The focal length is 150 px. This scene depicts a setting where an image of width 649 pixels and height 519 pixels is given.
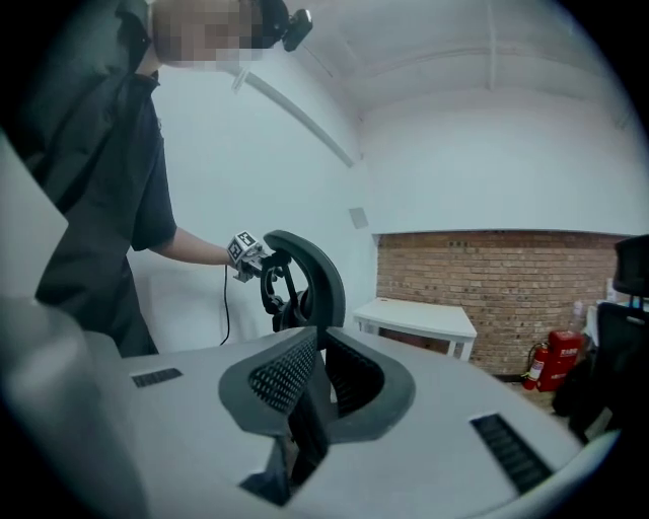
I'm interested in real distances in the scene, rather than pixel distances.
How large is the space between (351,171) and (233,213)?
1340mm

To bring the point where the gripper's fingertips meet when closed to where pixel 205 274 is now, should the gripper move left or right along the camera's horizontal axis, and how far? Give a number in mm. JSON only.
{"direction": "left", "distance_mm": 474}

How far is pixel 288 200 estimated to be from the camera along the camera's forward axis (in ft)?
2.911

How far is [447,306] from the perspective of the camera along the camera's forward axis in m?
1.100

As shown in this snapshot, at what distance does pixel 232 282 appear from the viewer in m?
0.625

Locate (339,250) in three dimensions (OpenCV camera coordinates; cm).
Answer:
(13.8, -4.1, 132.5)

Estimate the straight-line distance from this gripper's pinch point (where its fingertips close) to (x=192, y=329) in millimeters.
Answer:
674

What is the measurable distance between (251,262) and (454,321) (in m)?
1.207

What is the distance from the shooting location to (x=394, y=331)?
1402 millimetres

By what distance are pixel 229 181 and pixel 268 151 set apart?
317 millimetres

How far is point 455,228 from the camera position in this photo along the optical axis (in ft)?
3.605

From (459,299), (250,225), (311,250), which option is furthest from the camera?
(459,299)

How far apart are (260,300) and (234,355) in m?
0.739

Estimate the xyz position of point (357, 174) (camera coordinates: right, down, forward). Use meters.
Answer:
(0.370, -0.877, 1.537)

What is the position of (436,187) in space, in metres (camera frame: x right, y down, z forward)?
(1.074, -0.652, 1.196)

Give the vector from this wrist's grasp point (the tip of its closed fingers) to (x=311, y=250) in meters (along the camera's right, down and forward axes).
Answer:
(-0.008, -0.059, 0.096)

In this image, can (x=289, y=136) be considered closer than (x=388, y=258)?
Yes

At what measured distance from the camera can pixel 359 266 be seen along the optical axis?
1.509 m

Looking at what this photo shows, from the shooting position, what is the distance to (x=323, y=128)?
106.7 centimetres

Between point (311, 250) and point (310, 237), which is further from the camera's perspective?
point (310, 237)

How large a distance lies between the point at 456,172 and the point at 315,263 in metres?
1.736

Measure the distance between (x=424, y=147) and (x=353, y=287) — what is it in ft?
5.451

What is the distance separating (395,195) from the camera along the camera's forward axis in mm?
1405

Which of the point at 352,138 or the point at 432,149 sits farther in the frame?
the point at 352,138

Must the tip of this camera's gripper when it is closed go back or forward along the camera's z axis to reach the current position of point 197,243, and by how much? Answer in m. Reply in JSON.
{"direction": "forward", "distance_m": 0.274}

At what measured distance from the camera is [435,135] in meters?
1.163

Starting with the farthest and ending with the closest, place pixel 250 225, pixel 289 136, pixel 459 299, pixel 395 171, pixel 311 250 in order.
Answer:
pixel 395 171 → pixel 459 299 → pixel 289 136 → pixel 250 225 → pixel 311 250
